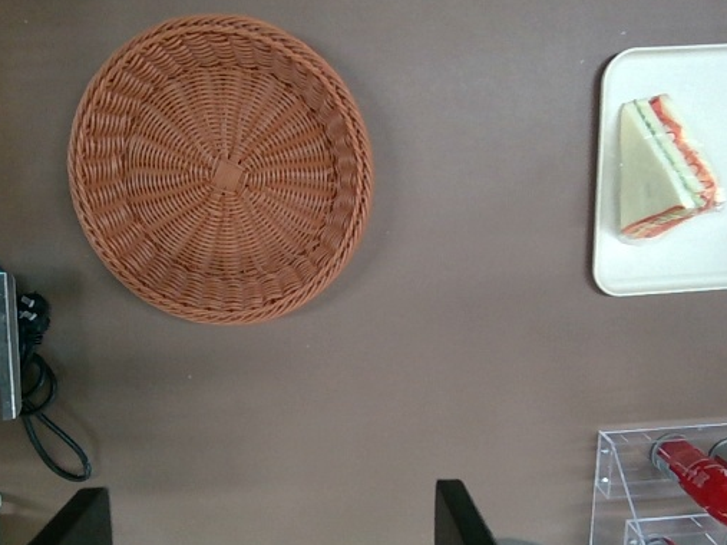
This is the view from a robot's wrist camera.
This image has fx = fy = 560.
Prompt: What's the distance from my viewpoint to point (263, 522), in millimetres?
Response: ~673 millimetres

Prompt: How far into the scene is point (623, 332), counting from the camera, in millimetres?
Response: ~655 millimetres

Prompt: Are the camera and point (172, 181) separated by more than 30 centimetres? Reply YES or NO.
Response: YES

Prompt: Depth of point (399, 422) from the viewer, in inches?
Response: ~26.0 inches

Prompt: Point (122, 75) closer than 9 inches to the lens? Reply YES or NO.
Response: NO

